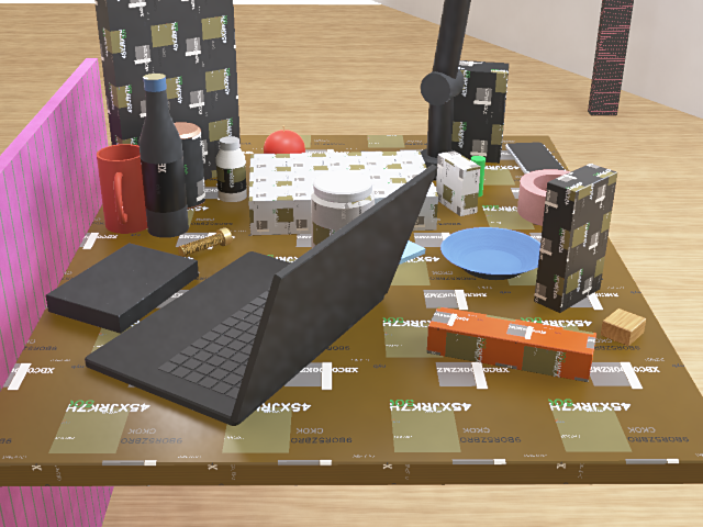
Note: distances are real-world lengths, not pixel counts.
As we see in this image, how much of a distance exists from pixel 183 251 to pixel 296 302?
416mm

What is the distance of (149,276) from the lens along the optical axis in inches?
47.24

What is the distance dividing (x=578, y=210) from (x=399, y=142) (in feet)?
2.135

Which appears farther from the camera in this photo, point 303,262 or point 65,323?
point 65,323

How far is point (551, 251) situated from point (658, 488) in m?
0.884

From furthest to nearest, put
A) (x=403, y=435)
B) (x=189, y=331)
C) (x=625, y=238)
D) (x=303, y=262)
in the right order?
(x=625, y=238) > (x=189, y=331) > (x=403, y=435) > (x=303, y=262)

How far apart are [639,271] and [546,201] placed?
1599 millimetres

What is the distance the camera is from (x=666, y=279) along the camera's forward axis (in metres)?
2.582

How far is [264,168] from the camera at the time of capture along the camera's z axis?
1449mm

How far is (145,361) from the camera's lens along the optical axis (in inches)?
41.29

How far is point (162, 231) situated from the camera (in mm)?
1352

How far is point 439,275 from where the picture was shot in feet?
4.140

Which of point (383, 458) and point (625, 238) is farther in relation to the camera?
point (625, 238)

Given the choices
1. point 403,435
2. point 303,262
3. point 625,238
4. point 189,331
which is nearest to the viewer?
point 303,262

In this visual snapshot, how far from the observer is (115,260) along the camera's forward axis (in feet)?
4.058

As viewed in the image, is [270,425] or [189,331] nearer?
[270,425]

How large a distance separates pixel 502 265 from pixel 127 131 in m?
0.610

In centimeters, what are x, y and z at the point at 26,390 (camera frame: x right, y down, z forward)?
(-35.5, 13.9, 101.9)

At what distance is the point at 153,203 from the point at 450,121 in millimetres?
510

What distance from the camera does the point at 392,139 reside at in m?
1.729

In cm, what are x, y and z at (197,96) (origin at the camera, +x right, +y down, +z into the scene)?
(-24.5, -26.6, 148.2)

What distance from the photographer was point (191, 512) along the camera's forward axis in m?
1.753

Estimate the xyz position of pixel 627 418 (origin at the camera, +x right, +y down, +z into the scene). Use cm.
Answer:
(29.1, 16.4, 98.2)
